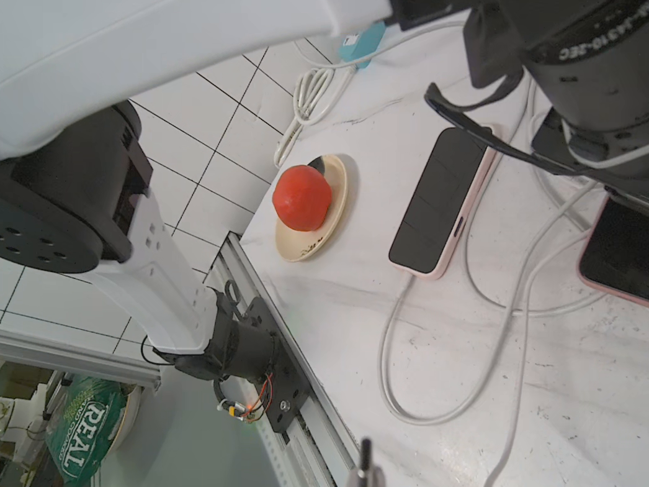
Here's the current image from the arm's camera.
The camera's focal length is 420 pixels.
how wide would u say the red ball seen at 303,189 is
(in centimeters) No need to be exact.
~7cm

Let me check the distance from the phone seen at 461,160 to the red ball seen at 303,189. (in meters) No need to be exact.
~0.21m

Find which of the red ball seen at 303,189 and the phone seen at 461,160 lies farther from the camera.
the red ball

